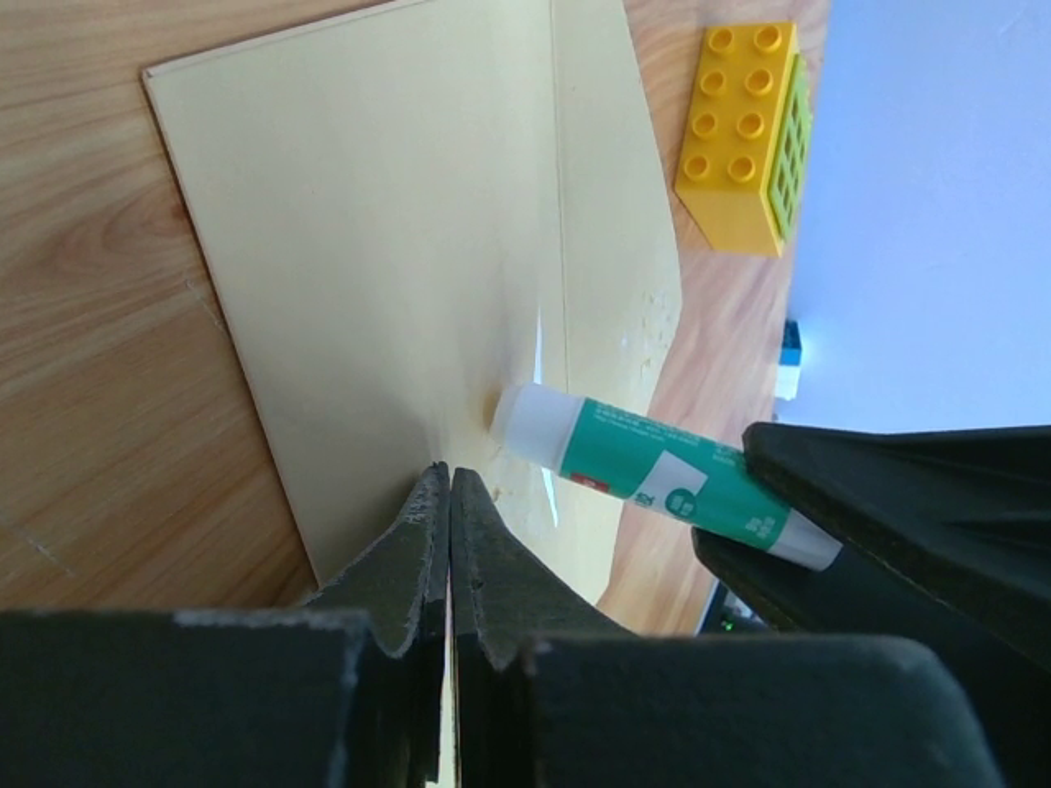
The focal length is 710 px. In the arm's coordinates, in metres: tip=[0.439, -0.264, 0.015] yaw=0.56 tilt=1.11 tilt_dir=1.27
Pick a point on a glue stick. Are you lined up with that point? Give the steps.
Glue stick: pixel (649, 463)
Where the gripper would land if lowered straight down: (422, 476)
Offset right in the picture: about 0.024 m
Offset up in the picture: about 0.004 m
Picture right, in the arm's axes = (cos(yaw), sin(yaw)) = (cos(0.56), sin(0.56)) = (0.847, 0.531)
Picture up, in the arm's axes = (-sin(yaw), cos(yaw)) = (-0.531, 0.847)
Move = offset right * picture right + offset up * picture up = 0.024 * (0.847, 0.531) + 0.004 * (-0.531, 0.847) = (0.018, 0.016) m
Goal = tip + move = (0.439, -0.264) + (0.018, 0.016) = (0.457, -0.248) m
Length of the move = sqrt(0.018^2 + 0.016^2) = 0.024 m
Lined up (within 0.02 m)? 0.024 >= 0.02, so no
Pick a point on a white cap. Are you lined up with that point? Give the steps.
White cap: pixel (537, 411)
Where the gripper would land if lowered straight down: (422, 476)
Offset right in the picture: about 0.020 m
Offset up in the picture: about 0.012 m
Picture right, in the arm's axes = (cos(yaw), sin(yaw)) = (cos(0.56), sin(0.56)) = (0.847, 0.531)
Picture up, in the arm's axes = (-sin(yaw), cos(yaw)) = (-0.531, 0.847)
Move = offset right * picture right + offset up * picture up = 0.020 * (0.847, 0.531) + 0.012 * (-0.531, 0.847) = (0.011, 0.021) m
Goal = tip + move = (0.439, -0.264) + (0.011, 0.021) = (0.450, -0.243) m
Length of the move = sqrt(0.011^2 + 0.021^2) = 0.024 m
Lined up (within 0.02 m)? 0.024 >= 0.02, so no
